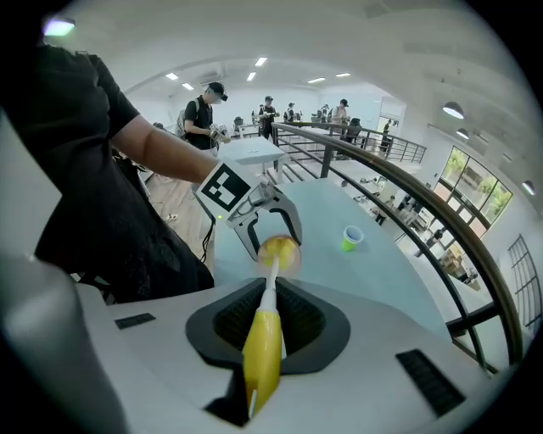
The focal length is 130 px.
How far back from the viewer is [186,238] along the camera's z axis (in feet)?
5.20

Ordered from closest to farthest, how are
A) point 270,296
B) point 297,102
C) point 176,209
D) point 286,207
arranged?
point 270,296 → point 286,207 → point 176,209 → point 297,102

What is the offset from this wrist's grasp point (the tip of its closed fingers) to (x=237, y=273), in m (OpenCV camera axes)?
(-0.112, 0.158, 0.329)

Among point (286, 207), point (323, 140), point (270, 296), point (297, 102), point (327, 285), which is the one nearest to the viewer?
point (270, 296)

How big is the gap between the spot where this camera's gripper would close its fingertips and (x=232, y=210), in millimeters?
116

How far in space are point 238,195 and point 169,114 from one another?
21.675ft

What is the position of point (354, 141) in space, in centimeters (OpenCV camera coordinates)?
(229.3, -200.2, 282.5)

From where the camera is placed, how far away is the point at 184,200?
7.341ft

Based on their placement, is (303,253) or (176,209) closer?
(303,253)

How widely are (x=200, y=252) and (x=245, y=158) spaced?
4.083 feet

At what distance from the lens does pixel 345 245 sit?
45.3cm

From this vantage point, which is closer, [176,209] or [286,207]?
[286,207]

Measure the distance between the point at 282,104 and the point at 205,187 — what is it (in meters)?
6.38

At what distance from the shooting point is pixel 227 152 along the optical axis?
5.273ft

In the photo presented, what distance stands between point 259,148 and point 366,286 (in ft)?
5.79

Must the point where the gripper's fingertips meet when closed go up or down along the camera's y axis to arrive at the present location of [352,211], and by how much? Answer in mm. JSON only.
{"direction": "up", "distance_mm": 76}

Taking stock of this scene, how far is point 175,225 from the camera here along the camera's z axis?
5.773ft

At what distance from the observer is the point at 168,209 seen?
2051 mm

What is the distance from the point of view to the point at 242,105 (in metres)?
4.47

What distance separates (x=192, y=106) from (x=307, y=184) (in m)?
1.49

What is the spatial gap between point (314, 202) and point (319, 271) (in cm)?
40.5

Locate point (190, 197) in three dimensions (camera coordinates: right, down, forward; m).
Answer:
(-1.579, -0.369, 2.303)

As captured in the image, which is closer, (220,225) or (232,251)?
(232,251)

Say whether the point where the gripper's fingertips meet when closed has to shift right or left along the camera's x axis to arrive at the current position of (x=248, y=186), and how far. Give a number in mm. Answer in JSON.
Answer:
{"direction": "left", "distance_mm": 24}

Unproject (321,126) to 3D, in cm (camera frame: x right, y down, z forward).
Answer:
(108.0, -184.1, 222.9)

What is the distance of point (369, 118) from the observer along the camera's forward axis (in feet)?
11.02

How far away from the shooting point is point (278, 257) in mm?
186
